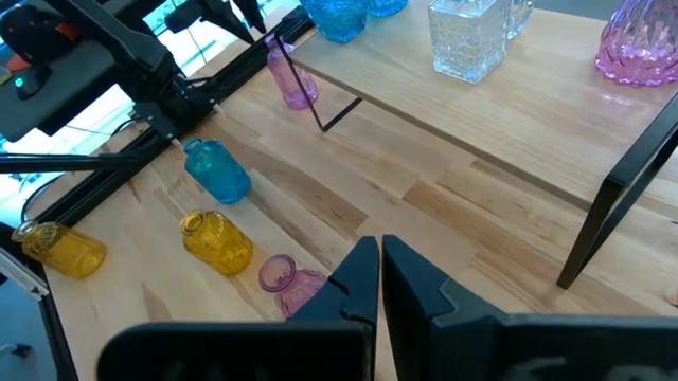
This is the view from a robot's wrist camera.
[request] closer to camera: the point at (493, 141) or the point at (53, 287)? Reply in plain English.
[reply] The point at (493, 141) is in front.
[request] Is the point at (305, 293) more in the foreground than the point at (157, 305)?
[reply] Yep.
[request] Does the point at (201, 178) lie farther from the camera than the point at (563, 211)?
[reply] Yep.
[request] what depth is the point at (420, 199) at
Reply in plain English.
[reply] Roughly 44.9 cm from the viewpoint.
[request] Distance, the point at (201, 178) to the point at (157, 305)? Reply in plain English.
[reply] About 18.6 cm apart.
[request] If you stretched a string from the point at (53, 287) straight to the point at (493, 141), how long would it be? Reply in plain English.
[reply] Approximately 68.5 cm.
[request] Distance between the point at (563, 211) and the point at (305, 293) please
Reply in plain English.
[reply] It comes to 29.9 cm.
